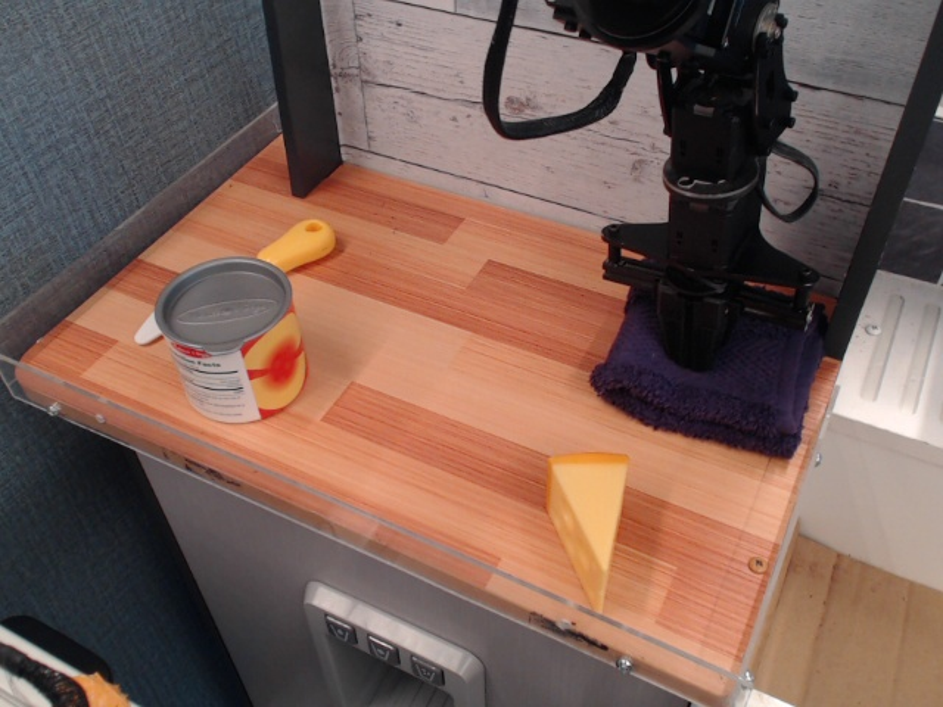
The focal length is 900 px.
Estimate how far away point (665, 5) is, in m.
0.27
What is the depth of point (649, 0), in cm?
26.2
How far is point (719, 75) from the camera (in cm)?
32.2
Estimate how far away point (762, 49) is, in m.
0.33
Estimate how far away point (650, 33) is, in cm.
27.6
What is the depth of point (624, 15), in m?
0.28
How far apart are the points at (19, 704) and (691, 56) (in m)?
0.29
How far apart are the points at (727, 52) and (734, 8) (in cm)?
1.5
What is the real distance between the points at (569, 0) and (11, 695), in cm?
27.9
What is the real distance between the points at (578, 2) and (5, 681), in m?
0.28
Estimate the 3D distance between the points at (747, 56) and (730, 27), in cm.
1.8
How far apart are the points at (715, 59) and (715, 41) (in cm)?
1.0
